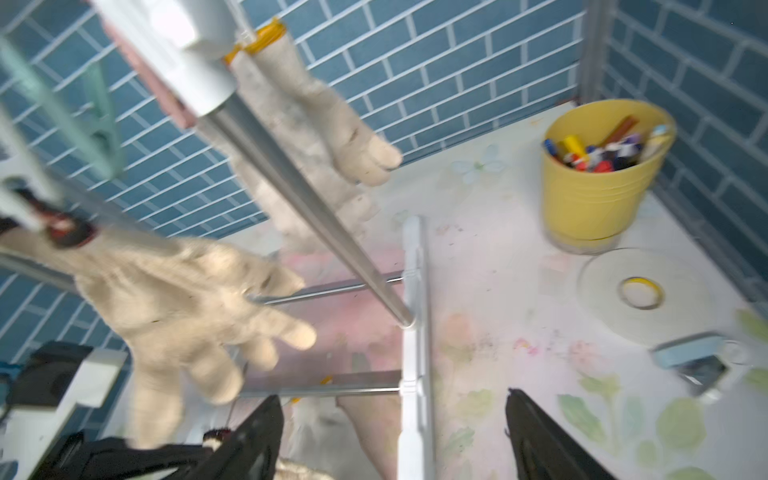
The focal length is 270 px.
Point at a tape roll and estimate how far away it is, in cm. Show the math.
Pixel: (640, 293)
Edges: (631, 248), (658, 344)
Size in pixels = √((658 − 631)² + (344 − 248)²) = 100 px
Actual size ≈ 11.6 cm
Depth = focal length × actual size ÷ size in pixels = 270 × 11.6 ÷ 100 = 31.3 cm
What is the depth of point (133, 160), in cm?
66.0
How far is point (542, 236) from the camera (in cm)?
42.5
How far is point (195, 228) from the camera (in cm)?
85.5
